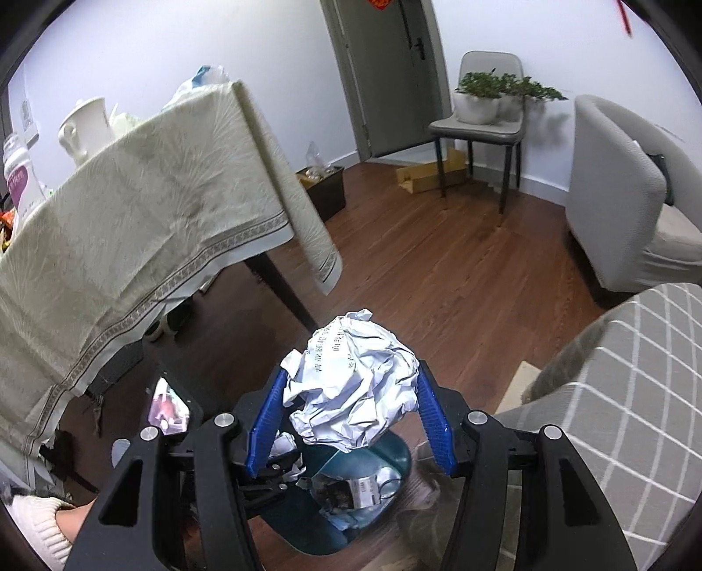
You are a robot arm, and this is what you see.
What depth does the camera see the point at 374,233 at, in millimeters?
1210 mm.

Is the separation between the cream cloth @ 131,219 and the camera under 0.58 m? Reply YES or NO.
YES.

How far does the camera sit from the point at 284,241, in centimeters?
43 cm.

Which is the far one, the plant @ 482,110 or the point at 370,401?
The plant @ 482,110.

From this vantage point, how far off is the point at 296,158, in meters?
1.69 m.

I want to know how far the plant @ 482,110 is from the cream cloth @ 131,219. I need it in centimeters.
126 cm.

